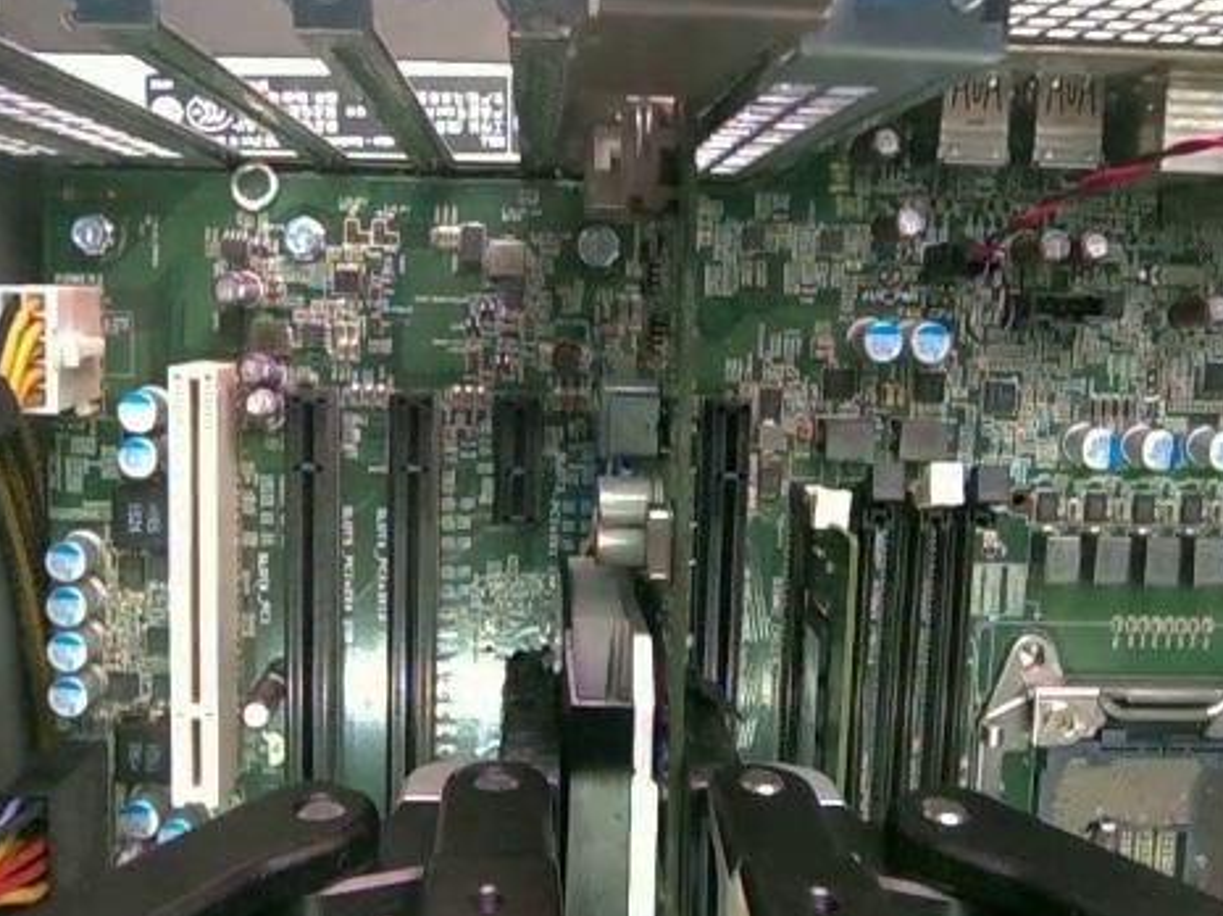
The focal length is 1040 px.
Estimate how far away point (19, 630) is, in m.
0.207
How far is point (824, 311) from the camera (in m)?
0.209
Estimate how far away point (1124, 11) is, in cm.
15.1
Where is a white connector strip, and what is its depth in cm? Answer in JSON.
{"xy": [203, 525], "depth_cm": 19.8}
